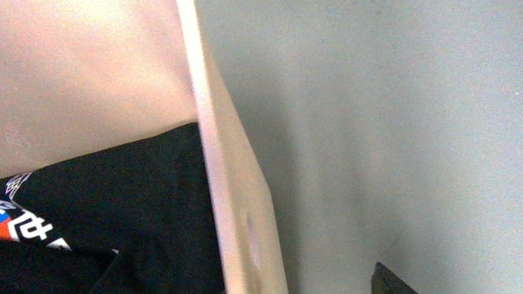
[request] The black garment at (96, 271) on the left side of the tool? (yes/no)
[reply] Yes.
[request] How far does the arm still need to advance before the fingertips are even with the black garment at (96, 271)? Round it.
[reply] Approx. 0.11 m.
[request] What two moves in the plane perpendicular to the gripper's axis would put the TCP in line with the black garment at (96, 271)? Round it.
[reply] 0.14 m to the left / 0.10 m down.
